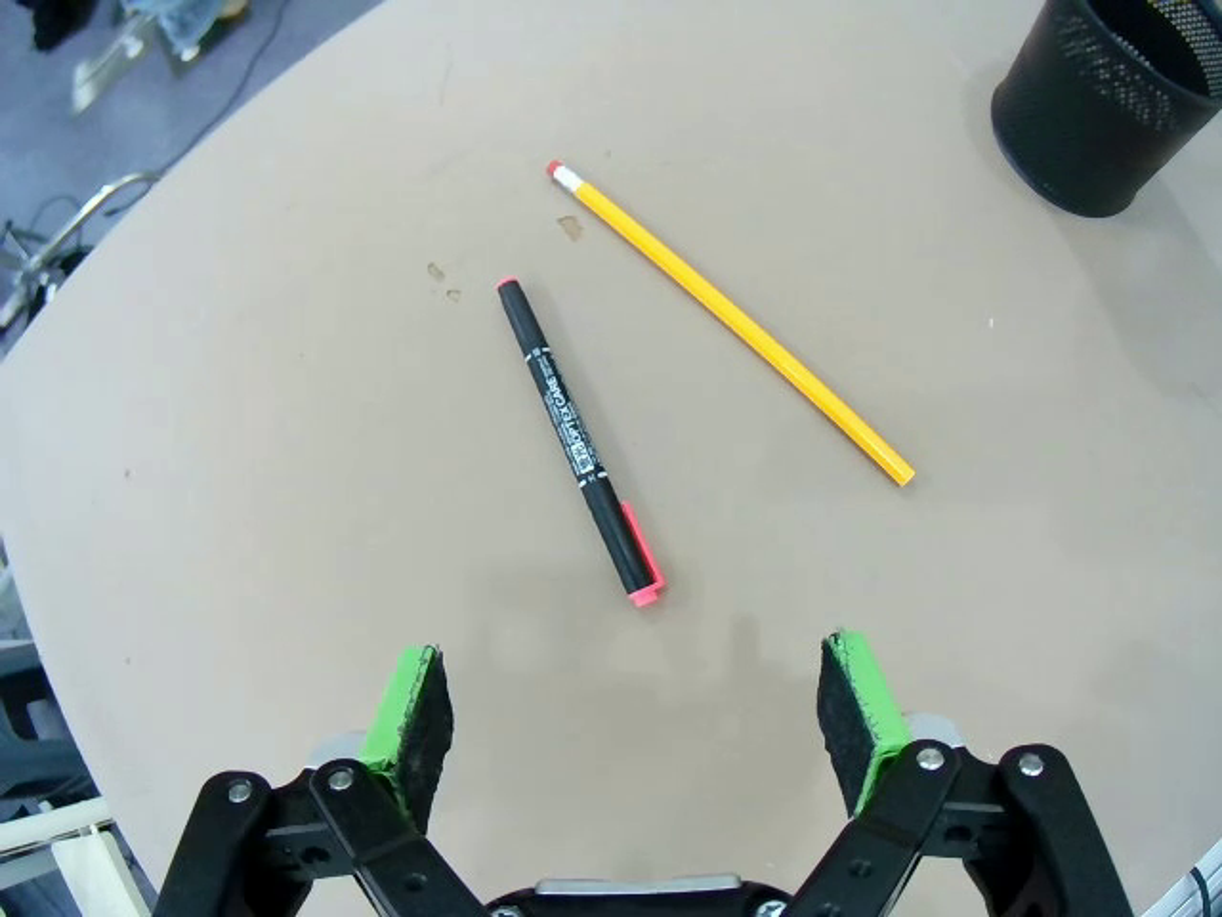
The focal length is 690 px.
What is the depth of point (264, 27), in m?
1.438
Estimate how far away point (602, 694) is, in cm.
24.5
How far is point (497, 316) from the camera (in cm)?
26.8
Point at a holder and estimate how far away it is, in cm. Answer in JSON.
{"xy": [1112, 100], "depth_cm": 16.5}
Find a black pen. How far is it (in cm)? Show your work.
Position in the image: (577, 436)
Edges: (508, 280), (651, 603)
Size in the image = sqrt((651 - 508)^2 + (603 - 280)^2) = 353 px
True size: about 13.3 cm
Depth = focal length * true size / size in the image = 690 * 13.3 / 353 = 26.0 cm
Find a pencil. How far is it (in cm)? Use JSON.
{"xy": [730, 321], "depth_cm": 24.9}
